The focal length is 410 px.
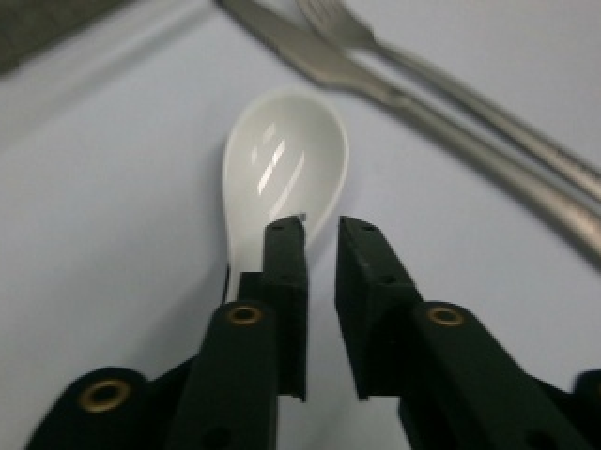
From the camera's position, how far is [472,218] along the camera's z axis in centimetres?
15.9

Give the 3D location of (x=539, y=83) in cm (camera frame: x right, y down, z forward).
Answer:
(11.5, -6.8, 19.9)

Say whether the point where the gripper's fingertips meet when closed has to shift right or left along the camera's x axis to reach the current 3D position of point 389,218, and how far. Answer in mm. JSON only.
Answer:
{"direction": "right", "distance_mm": 28}

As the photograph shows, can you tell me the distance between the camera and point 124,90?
6.54 inches

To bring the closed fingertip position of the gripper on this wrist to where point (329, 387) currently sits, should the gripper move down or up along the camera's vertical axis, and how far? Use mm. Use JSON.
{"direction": "down", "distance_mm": 42}

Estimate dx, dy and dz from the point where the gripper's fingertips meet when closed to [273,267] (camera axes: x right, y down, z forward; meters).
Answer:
(-0.010, 0.001, -0.034)

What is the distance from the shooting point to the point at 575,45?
215 millimetres

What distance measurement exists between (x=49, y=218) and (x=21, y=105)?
0.055 m

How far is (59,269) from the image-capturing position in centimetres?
13.0

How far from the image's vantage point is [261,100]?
0.147 m

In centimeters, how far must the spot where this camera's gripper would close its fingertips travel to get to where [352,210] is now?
4.3

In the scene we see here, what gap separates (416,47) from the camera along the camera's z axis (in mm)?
200

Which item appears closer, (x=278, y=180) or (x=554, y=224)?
(x=278, y=180)

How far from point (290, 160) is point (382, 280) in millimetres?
76

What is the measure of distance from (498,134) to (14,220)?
0.194 meters

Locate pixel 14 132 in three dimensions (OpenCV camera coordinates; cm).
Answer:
(-11.0, -3.6, 15.1)

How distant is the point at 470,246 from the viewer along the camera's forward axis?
0.504 ft

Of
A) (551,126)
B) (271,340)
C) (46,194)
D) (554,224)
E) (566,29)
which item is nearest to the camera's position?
(271,340)

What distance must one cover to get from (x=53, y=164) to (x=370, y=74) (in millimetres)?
136

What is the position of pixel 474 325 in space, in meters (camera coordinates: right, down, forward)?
(0.028, 0.016, 0.068)

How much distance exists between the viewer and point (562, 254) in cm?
15.7

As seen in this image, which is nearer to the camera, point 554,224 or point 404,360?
point 404,360

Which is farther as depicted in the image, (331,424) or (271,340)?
(331,424)

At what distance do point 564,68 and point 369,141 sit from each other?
118 millimetres

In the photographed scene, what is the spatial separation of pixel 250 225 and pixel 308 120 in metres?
0.046

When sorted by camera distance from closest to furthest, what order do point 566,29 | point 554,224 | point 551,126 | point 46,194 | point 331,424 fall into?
point 331,424 < point 46,194 < point 554,224 < point 551,126 < point 566,29

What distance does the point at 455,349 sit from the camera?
6.1cm
